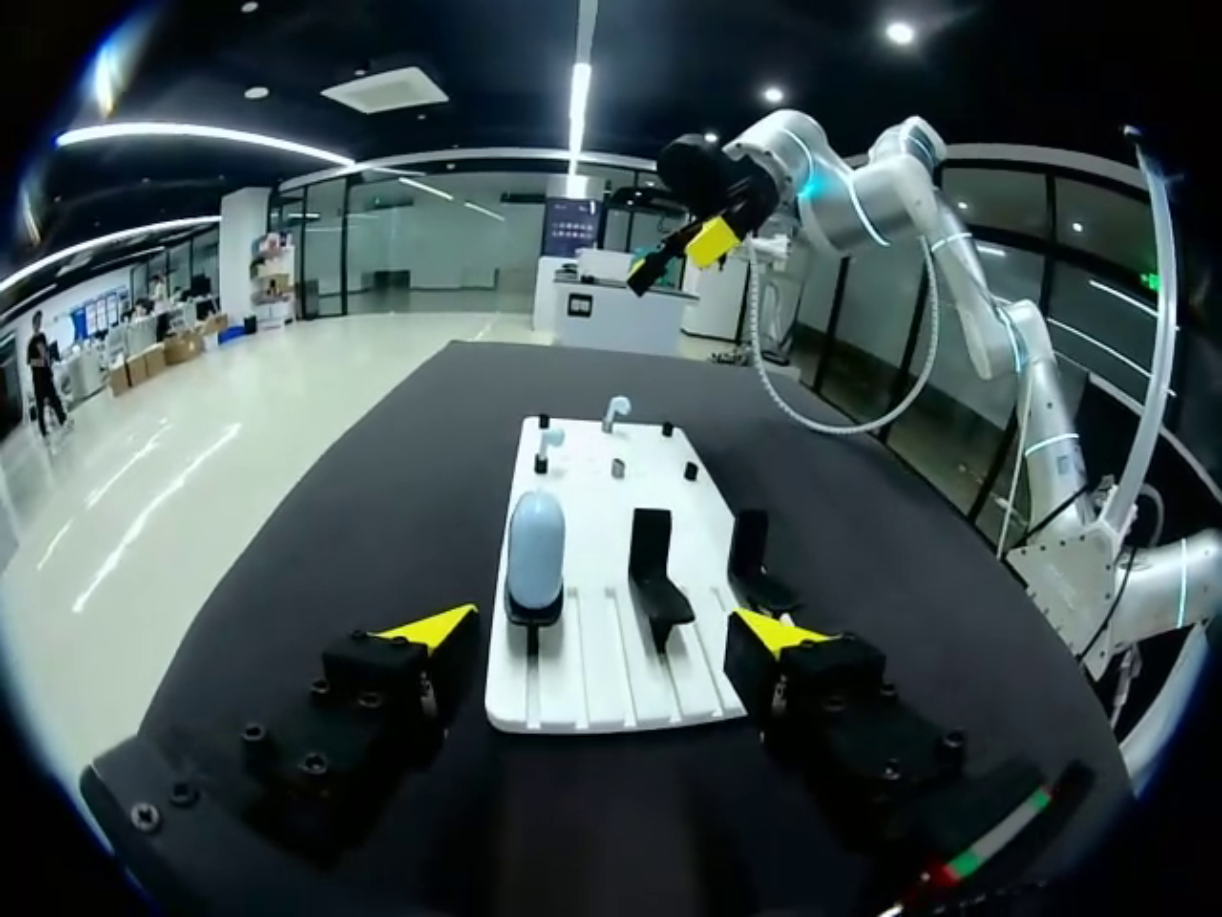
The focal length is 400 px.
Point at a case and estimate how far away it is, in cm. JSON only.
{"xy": [537, 551], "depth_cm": 16.1}
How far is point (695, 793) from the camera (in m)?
0.116
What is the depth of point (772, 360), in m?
3.070
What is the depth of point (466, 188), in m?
3.860
